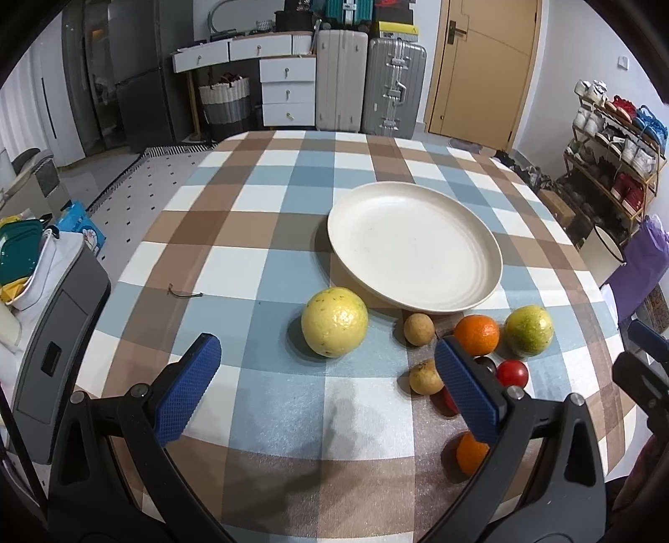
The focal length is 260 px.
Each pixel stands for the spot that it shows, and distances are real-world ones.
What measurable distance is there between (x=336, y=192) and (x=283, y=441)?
304 mm

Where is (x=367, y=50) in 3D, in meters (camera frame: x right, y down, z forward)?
(0.255, -1.343, 1.210)

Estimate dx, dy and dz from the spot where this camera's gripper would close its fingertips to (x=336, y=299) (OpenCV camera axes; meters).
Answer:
(0.007, -0.009, 0.043)

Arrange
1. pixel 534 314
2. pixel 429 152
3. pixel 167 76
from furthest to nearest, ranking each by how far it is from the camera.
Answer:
1. pixel 167 76
2. pixel 429 152
3. pixel 534 314

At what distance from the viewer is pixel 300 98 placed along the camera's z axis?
59.69 inches

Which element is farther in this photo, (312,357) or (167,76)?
(167,76)

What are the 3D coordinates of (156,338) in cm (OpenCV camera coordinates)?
(-15.4, 7.0, 18.8)

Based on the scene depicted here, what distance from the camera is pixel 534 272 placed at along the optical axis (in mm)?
264

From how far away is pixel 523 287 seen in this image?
0.25 metres

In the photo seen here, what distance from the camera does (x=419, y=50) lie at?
1.14 meters

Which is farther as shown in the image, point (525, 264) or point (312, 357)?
point (525, 264)

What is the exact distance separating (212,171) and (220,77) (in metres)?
2.18

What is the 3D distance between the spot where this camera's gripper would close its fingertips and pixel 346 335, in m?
0.04

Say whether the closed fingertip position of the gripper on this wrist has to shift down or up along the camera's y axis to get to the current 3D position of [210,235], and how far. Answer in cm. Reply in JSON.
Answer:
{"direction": "up", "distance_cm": 6.5}

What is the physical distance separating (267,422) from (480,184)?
499 mm

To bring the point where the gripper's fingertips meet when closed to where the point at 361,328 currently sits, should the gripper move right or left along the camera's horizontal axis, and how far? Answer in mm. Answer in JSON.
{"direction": "right", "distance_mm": 24}

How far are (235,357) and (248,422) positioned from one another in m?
0.05

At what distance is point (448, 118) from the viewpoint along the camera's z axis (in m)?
2.03

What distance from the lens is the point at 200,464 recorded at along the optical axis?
12.3cm

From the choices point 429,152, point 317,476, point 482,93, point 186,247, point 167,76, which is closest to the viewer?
point 317,476

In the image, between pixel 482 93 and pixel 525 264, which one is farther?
pixel 482 93

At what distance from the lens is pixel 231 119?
164.0cm

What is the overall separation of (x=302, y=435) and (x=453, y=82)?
265.9 cm

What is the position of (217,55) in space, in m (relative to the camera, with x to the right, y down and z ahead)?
(-0.762, -1.428, 1.230)

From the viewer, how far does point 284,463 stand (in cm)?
13.3

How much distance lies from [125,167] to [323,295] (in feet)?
8.09

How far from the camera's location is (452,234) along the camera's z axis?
0.961ft
